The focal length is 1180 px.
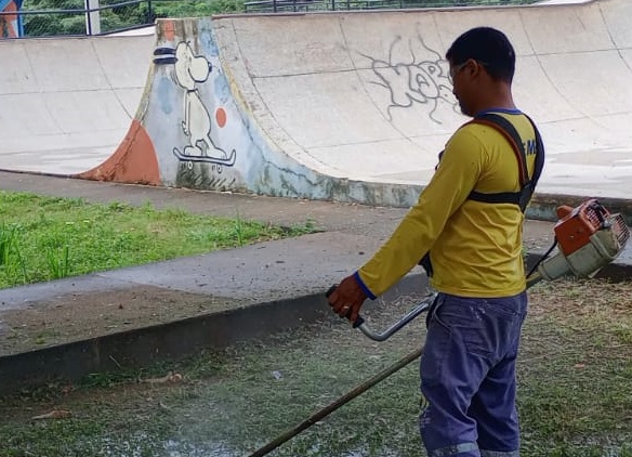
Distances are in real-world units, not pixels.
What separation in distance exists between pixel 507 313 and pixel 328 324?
3.29 meters

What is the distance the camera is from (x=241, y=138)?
37.6ft

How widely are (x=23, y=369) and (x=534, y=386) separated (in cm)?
229

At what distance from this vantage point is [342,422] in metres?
4.77

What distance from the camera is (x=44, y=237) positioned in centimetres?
915

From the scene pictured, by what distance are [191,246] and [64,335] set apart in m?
2.85

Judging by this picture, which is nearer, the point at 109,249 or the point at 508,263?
the point at 508,263

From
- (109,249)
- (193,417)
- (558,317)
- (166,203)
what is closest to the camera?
(193,417)

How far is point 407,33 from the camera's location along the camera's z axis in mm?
13933

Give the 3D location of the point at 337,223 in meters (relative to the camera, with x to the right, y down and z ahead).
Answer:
(0.17, -0.04, 9.30)

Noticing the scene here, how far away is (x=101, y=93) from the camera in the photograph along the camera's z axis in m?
20.1

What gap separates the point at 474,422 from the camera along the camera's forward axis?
324 cm

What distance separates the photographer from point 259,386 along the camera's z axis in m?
5.41

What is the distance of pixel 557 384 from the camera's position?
16.9 feet

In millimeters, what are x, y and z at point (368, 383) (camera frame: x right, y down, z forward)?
(155, 458, 3505)

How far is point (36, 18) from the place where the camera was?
31.6 m

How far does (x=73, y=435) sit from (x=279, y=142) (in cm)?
670

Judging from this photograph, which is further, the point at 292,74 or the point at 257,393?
the point at 292,74

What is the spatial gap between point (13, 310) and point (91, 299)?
0.44m

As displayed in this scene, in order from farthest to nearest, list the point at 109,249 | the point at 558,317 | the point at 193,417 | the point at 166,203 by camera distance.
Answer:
the point at 166,203 > the point at 109,249 > the point at 558,317 > the point at 193,417

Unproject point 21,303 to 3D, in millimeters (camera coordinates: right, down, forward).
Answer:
(-1638, 417, 6604)

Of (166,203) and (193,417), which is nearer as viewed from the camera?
(193,417)

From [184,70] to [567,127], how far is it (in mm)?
4798
